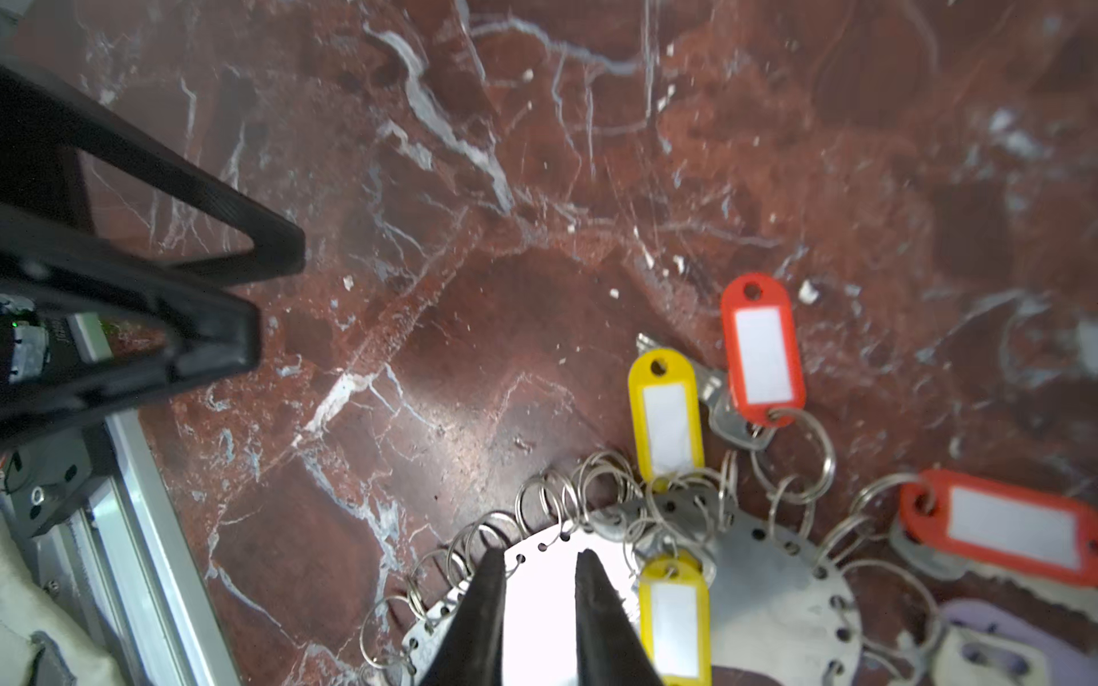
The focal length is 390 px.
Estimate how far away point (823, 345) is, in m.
0.129
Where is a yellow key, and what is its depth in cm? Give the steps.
Location: (661, 375)
Endpoints: (633, 418), (698, 409)
Size in pixels = √((698 − 633)² + (418 − 409)²) = 66 px
Real size ≈ 2.2 cm
Distance from the camera = focal length × real size ÷ size in pixels = 390 × 2.2 ÷ 66 = 13.0 cm
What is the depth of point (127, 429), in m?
0.216
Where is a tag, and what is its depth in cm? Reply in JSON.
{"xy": [756, 310], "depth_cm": 13.1}
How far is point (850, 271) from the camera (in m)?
0.129
